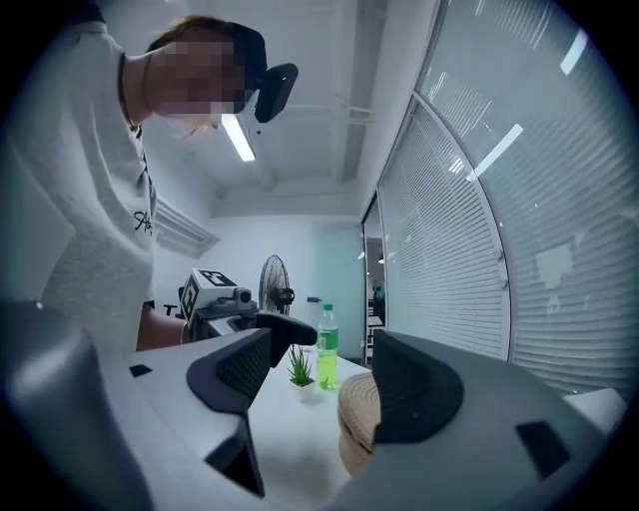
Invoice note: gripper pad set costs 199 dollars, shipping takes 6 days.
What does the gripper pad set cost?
The gripper pad set costs 199 dollars.
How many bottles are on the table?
There is one bottle on the table.
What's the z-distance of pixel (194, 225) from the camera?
approximately 6.1 feet
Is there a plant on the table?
Yes, a small potted plant is on the table.
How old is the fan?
I can't tell the fan's age from the photo.
